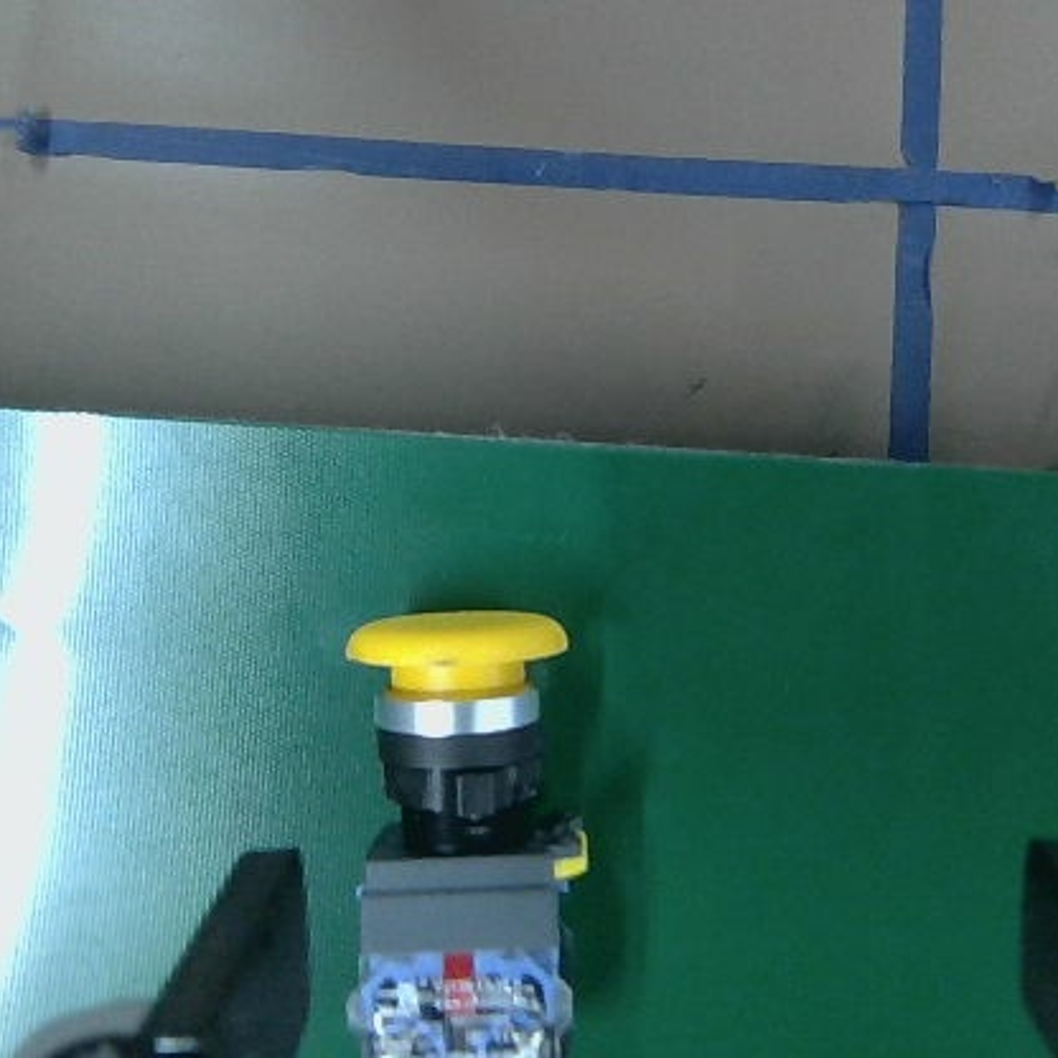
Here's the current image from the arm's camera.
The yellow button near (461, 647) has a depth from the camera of 209 mm.
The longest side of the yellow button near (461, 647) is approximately 39 mm.
